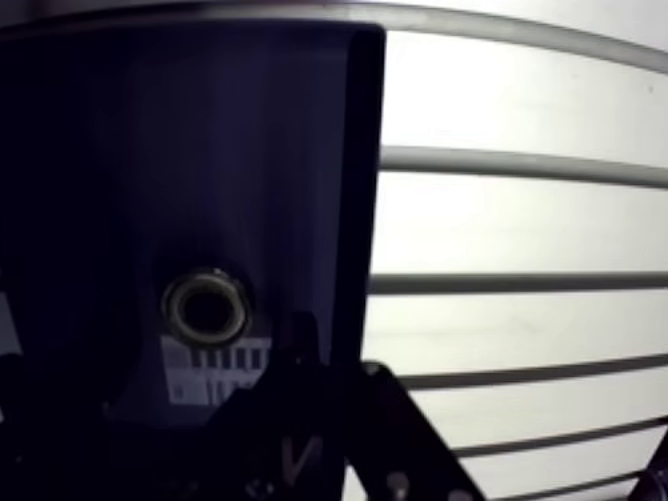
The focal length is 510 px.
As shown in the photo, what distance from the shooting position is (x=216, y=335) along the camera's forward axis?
18.0 cm

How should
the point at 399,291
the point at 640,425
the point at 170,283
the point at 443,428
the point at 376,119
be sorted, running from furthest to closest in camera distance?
the point at 640,425
the point at 443,428
the point at 399,291
the point at 170,283
the point at 376,119

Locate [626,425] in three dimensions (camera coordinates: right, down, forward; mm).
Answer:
(177, 103, 258)

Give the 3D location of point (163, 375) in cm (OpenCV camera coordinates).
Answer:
(-7.0, 5.1, 19.8)

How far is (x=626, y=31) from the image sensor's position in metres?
0.163

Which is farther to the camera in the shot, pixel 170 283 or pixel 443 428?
pixel 443 428

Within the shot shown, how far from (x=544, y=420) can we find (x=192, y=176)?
209 millimetres

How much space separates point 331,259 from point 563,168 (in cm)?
10.0

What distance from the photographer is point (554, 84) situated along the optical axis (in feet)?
0.560

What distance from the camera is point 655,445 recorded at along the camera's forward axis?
26.9 cm

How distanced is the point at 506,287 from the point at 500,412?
0.230 ft

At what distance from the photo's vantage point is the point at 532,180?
0.610ft

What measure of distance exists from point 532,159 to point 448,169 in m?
0.035

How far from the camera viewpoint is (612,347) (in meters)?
0.226

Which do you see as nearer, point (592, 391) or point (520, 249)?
point (520, 249)

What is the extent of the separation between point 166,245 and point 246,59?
7.1 cm

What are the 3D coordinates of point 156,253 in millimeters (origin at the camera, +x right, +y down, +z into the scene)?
(-64, 1, 177)

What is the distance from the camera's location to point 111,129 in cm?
15.7

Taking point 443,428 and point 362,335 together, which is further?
point 443,428

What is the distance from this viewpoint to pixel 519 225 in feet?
0.633

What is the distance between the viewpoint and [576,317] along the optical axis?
8.49 inches

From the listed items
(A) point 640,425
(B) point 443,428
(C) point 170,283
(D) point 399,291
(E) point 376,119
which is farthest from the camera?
(A) point 640,425

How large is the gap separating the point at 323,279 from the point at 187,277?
0.161 feet
